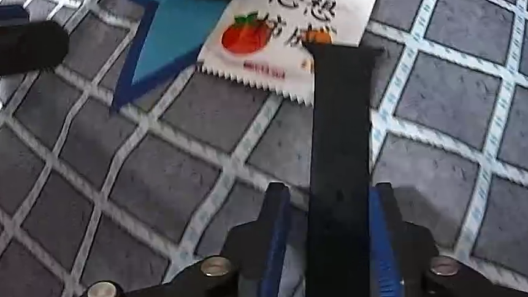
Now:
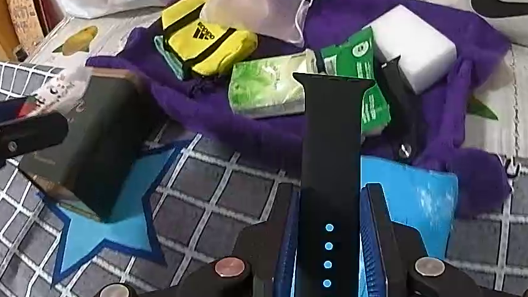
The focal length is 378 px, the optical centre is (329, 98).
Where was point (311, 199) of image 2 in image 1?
moved
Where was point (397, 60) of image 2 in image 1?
out of view
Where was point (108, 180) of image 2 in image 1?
out of view
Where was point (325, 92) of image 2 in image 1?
moved
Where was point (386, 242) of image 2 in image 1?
on the gripper
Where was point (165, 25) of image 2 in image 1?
out of view
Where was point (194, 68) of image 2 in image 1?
out of view
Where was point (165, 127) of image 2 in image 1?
out of view
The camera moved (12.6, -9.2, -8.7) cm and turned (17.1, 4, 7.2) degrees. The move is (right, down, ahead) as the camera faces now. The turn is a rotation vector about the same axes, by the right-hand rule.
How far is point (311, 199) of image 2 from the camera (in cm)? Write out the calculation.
In image 1: it moved, so can't triangulate
Depth by eye ≈ 12.2 cm
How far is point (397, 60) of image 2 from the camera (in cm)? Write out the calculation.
In image 1: out of view, so can't triangulate
Depth by eye ≈ 31.7 cm
